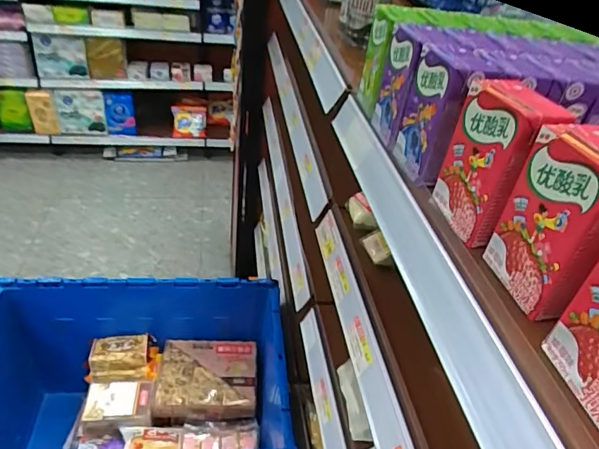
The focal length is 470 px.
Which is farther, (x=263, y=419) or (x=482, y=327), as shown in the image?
(x=263, y=419)

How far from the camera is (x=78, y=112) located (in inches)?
101.53

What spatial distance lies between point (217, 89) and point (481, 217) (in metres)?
2.683

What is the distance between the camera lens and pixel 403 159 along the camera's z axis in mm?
447

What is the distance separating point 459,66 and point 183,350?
0.915 m

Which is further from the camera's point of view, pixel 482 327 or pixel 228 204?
pixel 228 204

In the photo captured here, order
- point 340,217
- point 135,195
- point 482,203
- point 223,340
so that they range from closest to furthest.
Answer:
point 482,203 < point 340,217 < point 223,340 < point 135,195

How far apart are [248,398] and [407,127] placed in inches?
29.55

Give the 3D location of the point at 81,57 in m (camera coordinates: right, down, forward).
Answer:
(-1.052, -0.807, 2.281)

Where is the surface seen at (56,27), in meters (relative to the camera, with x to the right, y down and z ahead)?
(-1.117, -0.903, 2.167)

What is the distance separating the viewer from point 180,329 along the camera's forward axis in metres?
1.086

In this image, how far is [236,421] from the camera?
100.8 centimetres

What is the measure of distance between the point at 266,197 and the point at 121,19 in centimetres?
126.5

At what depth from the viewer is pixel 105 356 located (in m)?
1.017

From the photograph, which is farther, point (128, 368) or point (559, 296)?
point (128, 368)

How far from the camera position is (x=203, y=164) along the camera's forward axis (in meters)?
2.790

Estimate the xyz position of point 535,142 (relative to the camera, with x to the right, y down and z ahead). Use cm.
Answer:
(14.5, -5.0, 29.0)

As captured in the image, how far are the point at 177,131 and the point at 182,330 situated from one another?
189.1cm

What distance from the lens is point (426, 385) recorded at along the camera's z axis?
0.484m

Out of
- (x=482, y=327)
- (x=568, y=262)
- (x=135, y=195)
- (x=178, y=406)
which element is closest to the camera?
(x=568, y=262)

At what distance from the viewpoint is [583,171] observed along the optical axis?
0.857 ft

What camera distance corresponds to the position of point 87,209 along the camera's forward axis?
7.724 ft

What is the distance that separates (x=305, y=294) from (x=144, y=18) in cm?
185.4
